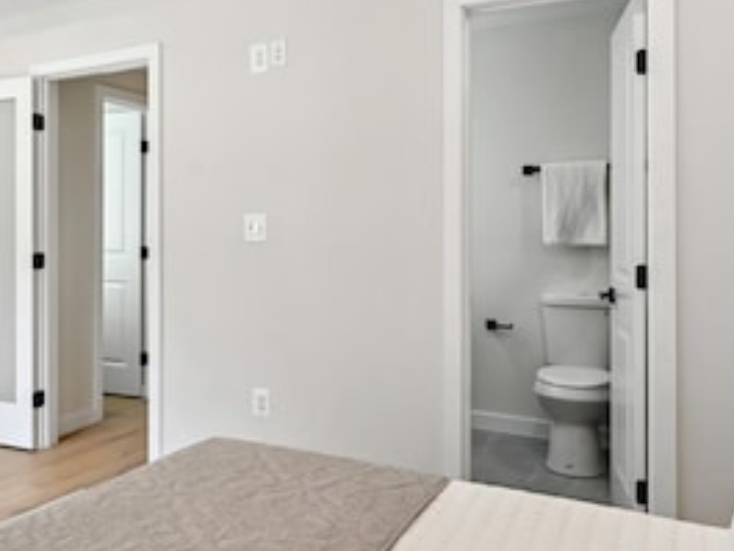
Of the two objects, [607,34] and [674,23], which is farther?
[607,34]

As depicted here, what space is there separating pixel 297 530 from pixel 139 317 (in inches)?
161

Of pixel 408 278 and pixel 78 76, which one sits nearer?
pixel 408 278

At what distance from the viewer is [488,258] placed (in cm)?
457

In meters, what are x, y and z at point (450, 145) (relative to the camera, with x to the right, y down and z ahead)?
(0.28, -0.49, 2.88)

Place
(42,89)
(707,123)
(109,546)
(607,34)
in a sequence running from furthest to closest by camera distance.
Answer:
(607,34) > (42,89) > (707,123) > (109,546)

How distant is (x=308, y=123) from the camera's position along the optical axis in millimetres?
3101

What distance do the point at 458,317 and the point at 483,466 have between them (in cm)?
127

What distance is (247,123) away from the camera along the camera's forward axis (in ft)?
10.5

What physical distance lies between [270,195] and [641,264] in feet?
4.68

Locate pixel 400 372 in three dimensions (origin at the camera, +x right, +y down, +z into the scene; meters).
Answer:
(0.10, 0.37, 3.00)

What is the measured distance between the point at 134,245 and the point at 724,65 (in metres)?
3.94

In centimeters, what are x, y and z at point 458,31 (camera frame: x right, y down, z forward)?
(31, -91, 285)

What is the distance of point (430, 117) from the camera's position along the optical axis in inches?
114

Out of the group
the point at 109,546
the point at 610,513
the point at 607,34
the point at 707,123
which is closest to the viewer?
the point at 109,546

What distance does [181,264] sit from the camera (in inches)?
132

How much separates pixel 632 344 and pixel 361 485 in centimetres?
149

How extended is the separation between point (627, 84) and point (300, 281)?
1446 millimetres

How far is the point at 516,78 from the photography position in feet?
14.6

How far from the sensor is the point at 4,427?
380 cm

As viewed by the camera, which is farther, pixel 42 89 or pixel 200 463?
pixel 42 89

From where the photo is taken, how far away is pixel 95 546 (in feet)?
4.24

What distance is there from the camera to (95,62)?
11.5 ft
